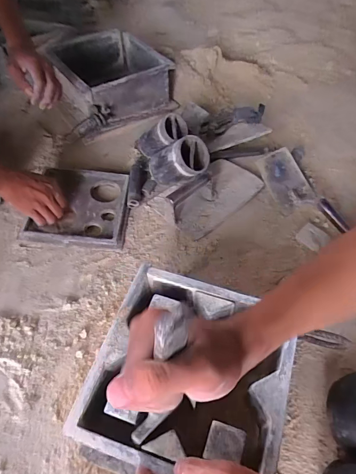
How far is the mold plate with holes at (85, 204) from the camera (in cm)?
68.8
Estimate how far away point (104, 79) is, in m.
0.792
